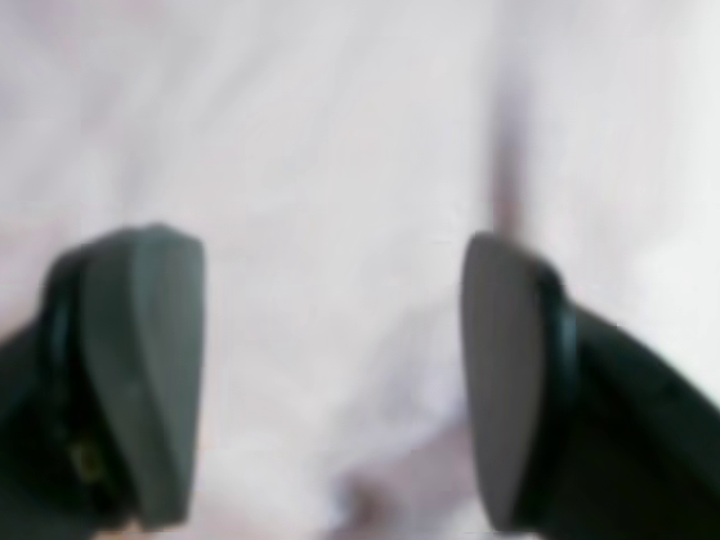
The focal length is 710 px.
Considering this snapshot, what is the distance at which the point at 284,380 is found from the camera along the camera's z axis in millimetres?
191

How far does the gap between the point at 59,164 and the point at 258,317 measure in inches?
2.42

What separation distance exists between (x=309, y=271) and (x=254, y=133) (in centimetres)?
3.9

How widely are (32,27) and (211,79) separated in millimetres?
40

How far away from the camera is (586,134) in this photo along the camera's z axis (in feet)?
0.872

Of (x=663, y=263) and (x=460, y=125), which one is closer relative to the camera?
(x=460, y=125)

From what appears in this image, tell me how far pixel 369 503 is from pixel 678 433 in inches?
6.26

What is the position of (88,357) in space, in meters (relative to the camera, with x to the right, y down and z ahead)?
(-0.032, 0.010, 0.080)

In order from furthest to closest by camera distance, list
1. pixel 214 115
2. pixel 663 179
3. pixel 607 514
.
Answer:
1. pixel 663 179
2. pixel 214 115
3. pixel 607 514

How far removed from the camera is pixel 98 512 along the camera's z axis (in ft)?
0.292

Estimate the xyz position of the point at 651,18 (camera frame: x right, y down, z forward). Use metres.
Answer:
(0.111, -0.095, 0.285)

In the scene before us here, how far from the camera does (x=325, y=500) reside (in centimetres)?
20.5

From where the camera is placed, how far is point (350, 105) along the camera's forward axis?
195mm

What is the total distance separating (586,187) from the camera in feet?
0.886

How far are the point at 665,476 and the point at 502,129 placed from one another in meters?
0.179

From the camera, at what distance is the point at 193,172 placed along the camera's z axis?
0.168 m

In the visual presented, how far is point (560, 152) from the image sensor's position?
256mm

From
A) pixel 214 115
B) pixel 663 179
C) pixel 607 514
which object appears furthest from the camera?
pixel 663 179

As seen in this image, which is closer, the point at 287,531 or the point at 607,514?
the point at 607,514

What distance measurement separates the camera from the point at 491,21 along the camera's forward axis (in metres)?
0.226

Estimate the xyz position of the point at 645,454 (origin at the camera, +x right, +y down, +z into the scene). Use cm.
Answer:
(2.9, 1.9, 7.2)

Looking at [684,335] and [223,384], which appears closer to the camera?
[223,384]
